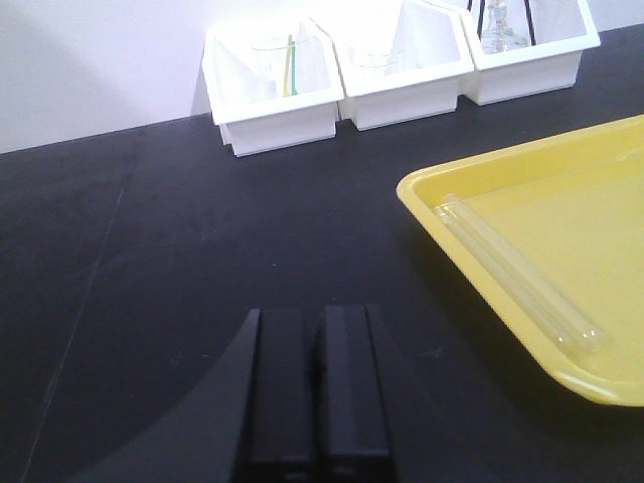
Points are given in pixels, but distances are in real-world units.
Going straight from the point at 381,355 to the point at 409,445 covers 2.4 centimeters.
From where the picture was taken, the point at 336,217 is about 46.5 centimeters away.
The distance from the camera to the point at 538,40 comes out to 68.7 centimeters.
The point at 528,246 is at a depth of 38.2 centimeters.
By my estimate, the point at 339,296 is 36.9 centimeters from the camera.
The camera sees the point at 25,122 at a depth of 75.2 centimeters.
